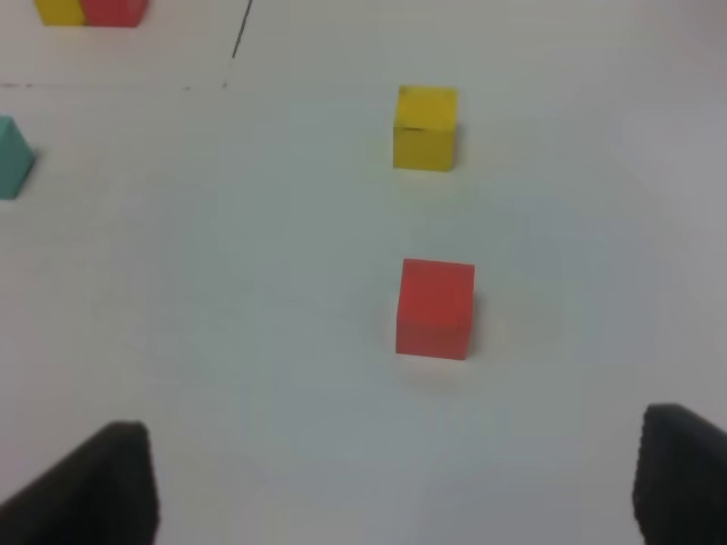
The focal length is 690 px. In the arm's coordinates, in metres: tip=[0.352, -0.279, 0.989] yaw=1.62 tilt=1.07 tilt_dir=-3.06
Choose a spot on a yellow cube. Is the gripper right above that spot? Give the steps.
Yellow cube: pixel (425, 125)
Going straight down, the gripper lands: below the picture
Offset right in the picture ≈ 0.036 m
Offset up in the picture ≈ 0.305 m
Picture right, in the arm's axes = (cos(yaw), sin(yaw)) = (cos(1.62), sin(1.62)) = (-0.049, 0.999)
Picture up, in the arm's axes = (-sin(yaw), cos(yaw)) = (-0.999, -0.049)
Move = offset right × picture right + offset up × picture up = 0.036 × (-0.049, 0.999) + 0.305 × (-0.999, -0.049) = (-0.306, 0.021) m
New position = tip + move = (0.352, -0.279) + (-0.306, 0.021) = (0.046, -0.258) m
Distance to move = √((-0.306)² + 0.021²) = 0.307 m
Lined up (within 0.02 m)? 0.307 ≥ 0.02, so no
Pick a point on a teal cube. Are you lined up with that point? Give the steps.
Teal cube: pixel (16, 153)
Going straight down, the gripper lands: below the picture
Offset right in the picture ≈ -0.242 m
Offset up in the picture ≈ 0.315 m
Picture right, in the arm's axes = (cos(yaw), sin(yaw)) = (cos(1.62), sin(1.62)) = (-0.049, 0.999)
Picture up, in the arm's axes = (-sin(yaw), cos(yaw)) = (-0.999, -0.049)
Move = offset right × picture right + offset up × picture up = -0.242 × (-0.049, 0.999) + 0.315 × (-0.999, -0.049) = (-0.303, -0.257) m
New position = tip + move = (0.352, -0.279) + (-0.303, -0.257) = (0.049, -0.536) m
Distance to move = √((-0.303)² + (-0.257)²) = 0.397 m
Lined up (within 0.02 m)? 0.397 ≥ 0.02, so no
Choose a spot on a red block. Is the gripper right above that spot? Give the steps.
Red block: pixel (437, 290)
Going straight down, the gripper lands: below the picture
Offset right in the picture ≈ 0.034 m
Offset up in the picture ≈ 0.177 m
Picture right, in the arm's axes = (cos(yaw), sin(yaw)) = (cos(1.62), sin(1.62)) = (-0.049, 0.999)
Picture up, in the arm's axes = (-sin(yaw), cos(yaw)) = (-0.999, -0.049)
Move = offset right × picture right + offset up × picture up = 0.034 × (-0.049, 0.999) + 0.177 × (-0.999, -0.049) = (-0.178, 0.025) m
New position = tip + move = (0.352, -0.279) + (-0.178, 0.025) = (0.174, -0.254) m
Distance to move = √((-0.178)² + 0.025²) = 0.180 m
Lined up (within 0.02 m)? 0.180 ≥ 0.02, so no
